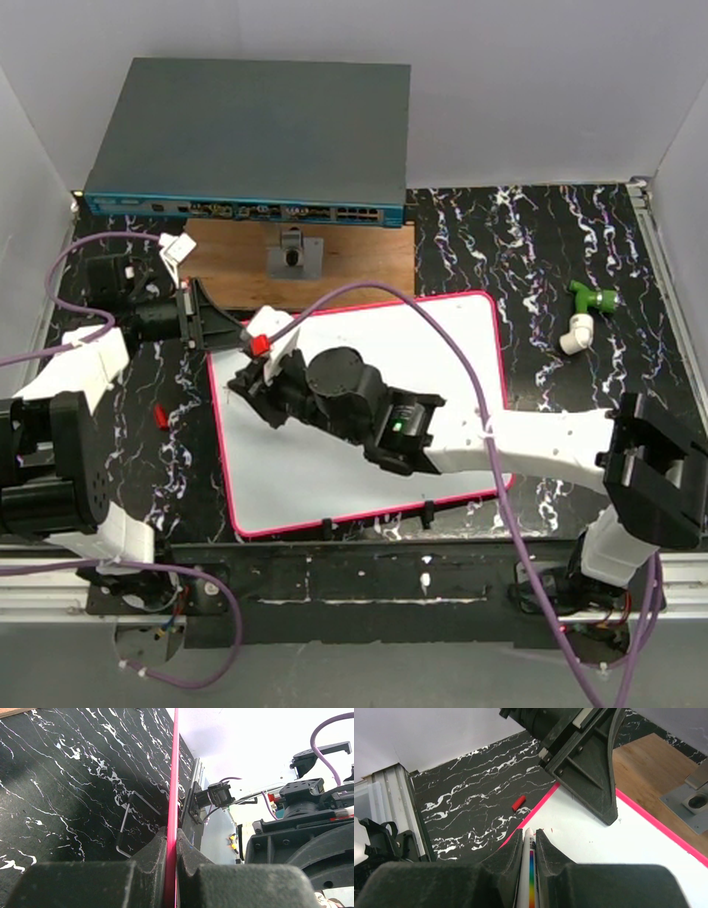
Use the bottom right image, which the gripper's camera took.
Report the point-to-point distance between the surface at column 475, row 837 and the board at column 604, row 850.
about 27.9 centimeters
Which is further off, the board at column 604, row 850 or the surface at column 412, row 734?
the surface at column 412, row 734
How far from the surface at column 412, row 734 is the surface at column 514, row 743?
about 26.4 centimeters
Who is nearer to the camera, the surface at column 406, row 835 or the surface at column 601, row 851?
the surface at column 601, row 851
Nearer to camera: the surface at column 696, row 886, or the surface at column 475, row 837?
the surface at column 696, row 886
